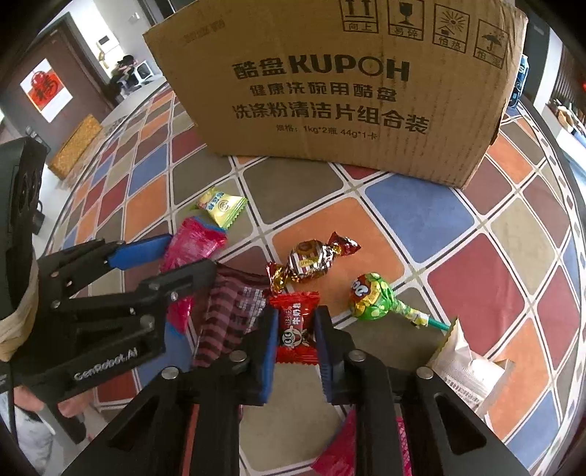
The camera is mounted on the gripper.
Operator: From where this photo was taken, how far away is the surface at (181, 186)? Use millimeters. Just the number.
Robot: 203
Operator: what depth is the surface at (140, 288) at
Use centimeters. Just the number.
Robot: 9.5
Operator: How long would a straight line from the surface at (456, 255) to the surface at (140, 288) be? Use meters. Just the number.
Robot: 0.190
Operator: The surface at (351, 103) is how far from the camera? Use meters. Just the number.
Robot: 0.109
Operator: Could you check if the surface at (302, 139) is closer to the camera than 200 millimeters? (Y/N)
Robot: Y
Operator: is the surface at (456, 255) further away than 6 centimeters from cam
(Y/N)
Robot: Y
